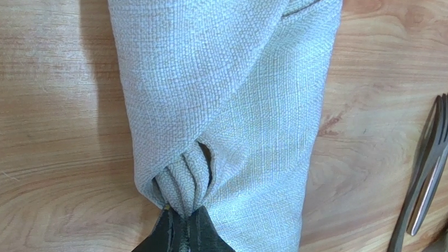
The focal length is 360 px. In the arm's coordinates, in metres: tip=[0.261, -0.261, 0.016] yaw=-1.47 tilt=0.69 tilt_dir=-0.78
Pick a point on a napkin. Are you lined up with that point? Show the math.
Napkin: pixel (227, 91)
Where the gripper would land if lowered straight down: (174, 205)
Error right in the image: about 0.008 m
Error up in the image: about 0.052 m
Image right, in the arm's axes = (cos(yaw), sin(yaw)) = (cos(-1.47), sin(-1.47)) = (0.101, -0.995)
Image up, in the arm's axes = (-sin(yaw), cos(yaw)) = (0.995, 0.101)
Move = error right * image right + error up * image up = 0.008 * (0.101, -0.995) + 0.052 * (0.995, 0.101) = (0.053, -0.003) m
Target = tip + move = (0.261, -0.261) + (0.053, -0.003) = (0.314, -0.264) m
Distance to move = sqrt(0.053^2 + (-0.003)^2) = 0.053 m
Lined up (within 0.02 m)? 0.053 >= 0.02, so no
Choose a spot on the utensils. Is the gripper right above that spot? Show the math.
Utensils: pixel (438, 153)
Where the gripper would land if lowered straight down: (174, 205)
Error right in the image: about 0.220 m
Error up in the image: about -0.022 m, after correcting for the viewing angle (in raw pixels, the point is above the landing spot)
Image right, in the arm's axes = (cos(yaw), sin(yaw)) = (cos(-1.47), sin(-1.47)) = (0.101, -0.995)
Image up, in the arm's axes = (-sin(yaw), cos(yaw)) = (0.995, 0.101)
Move = error right * image right + error up * image up = 0.220 * (0.101, -0.995) + (-0.022) * (0.995, 0.101) = (0.000, -0.221) m
Target = tip + move = (0.261, -0.261) + (0.000, -0.221) = (0.261, -0.482) m
Distance to move = sqrt(0.000^2 + (-0.221)^2) = 0.221 m
Lined up (within 0.02 m)? 0.221 >= 0.02, so no
